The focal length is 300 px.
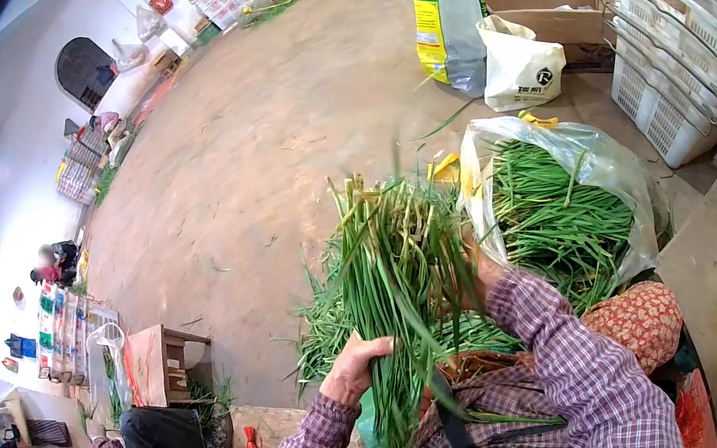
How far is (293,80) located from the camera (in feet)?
5.370

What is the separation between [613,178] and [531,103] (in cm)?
56.7

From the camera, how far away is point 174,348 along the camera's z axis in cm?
94.0

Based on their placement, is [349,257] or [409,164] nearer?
[349,257]

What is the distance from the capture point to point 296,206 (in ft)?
3.880

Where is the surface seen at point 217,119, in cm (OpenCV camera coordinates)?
(-104.5, -77.4, 190.1)

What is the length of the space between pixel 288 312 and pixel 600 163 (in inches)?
40.28

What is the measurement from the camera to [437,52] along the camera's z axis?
899mm

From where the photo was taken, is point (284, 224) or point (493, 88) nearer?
point (493, 88)

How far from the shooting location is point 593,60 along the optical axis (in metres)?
0.744

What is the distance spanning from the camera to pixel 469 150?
73.2cm

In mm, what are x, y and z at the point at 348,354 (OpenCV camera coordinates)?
(-15, 161, 341)

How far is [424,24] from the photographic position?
2.620 ft

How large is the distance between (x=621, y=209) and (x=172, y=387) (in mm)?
1495

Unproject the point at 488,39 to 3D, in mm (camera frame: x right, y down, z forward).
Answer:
(402, -615, 757)

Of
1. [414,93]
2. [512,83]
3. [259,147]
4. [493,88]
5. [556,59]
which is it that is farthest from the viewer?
[259,147]

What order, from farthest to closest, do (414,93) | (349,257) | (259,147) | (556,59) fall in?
(259,147) → (414,93) → (556,59) → (349,257)

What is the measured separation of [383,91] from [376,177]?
0.461m

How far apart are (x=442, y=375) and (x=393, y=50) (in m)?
1.502

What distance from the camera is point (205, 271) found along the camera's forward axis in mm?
1268

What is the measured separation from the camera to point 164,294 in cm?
139.2

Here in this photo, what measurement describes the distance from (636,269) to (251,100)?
209.6 cm
